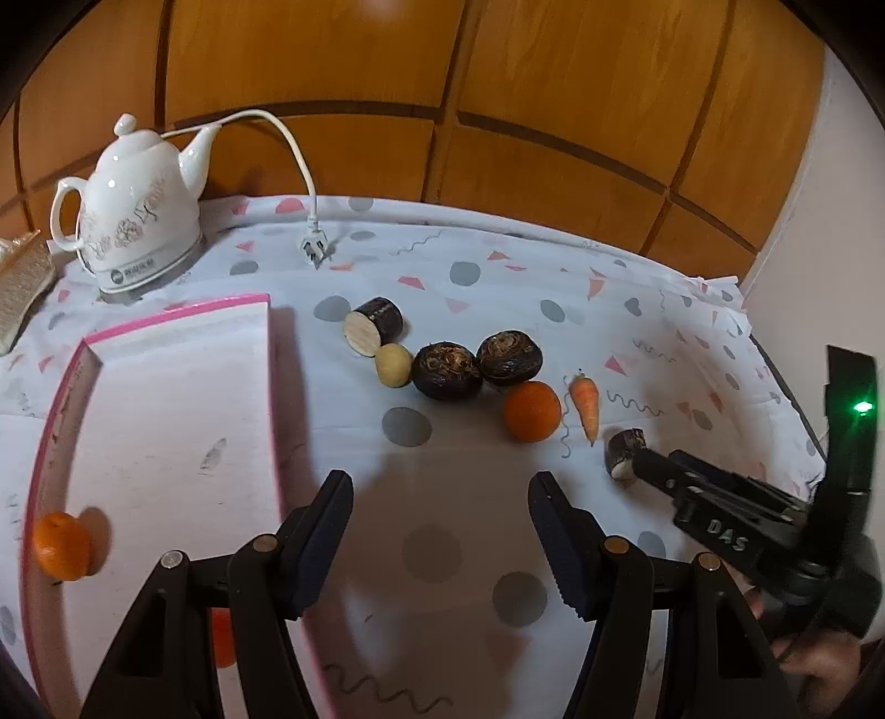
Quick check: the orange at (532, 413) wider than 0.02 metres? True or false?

True

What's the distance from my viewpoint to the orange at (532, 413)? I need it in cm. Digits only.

20.2

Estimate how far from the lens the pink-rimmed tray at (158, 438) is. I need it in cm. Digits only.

15.9

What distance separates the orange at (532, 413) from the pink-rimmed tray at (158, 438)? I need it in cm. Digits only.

24.0

